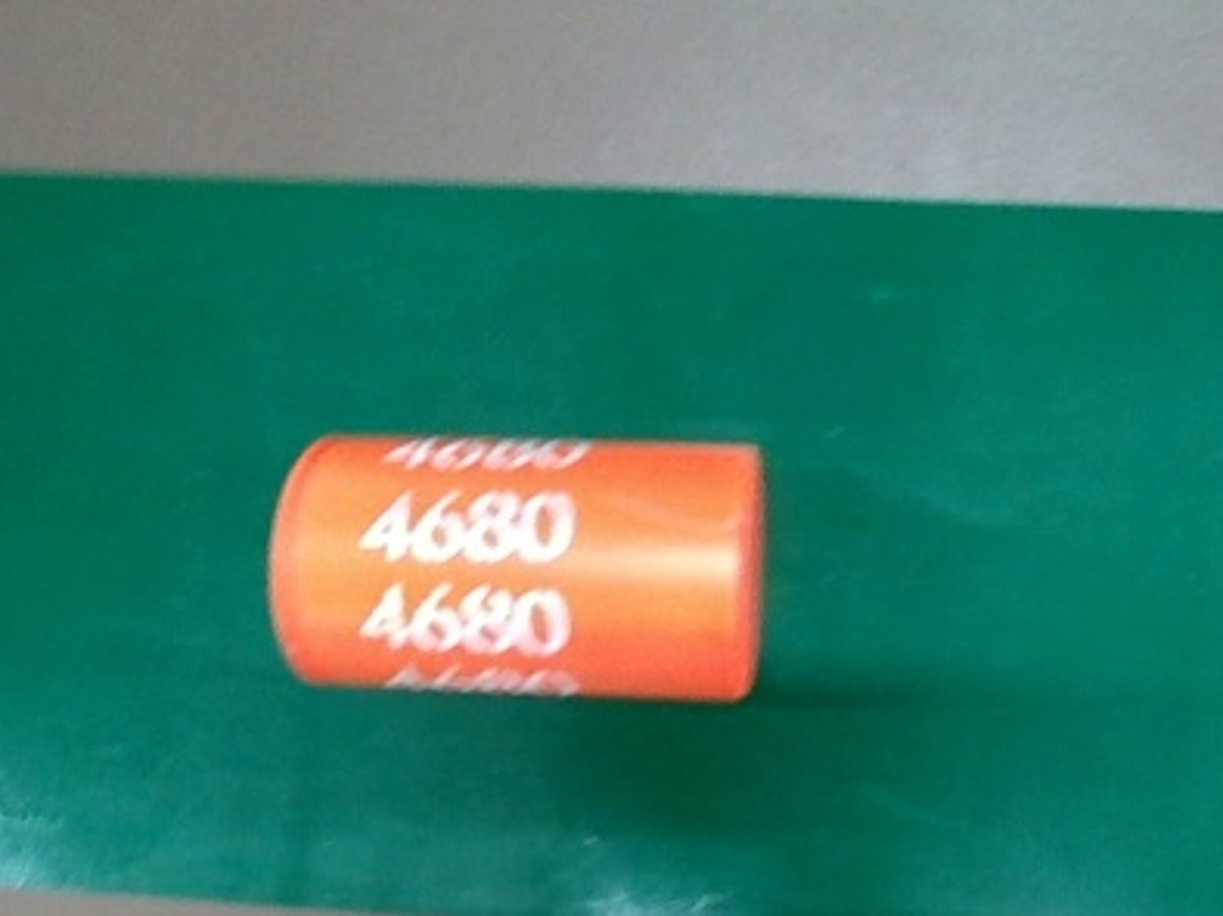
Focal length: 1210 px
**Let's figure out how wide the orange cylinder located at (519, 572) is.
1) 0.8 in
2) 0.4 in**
1

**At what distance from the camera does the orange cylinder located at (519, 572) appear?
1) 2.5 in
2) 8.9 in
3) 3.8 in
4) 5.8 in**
3

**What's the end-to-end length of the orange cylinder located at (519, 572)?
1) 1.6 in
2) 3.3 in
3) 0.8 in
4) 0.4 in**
1

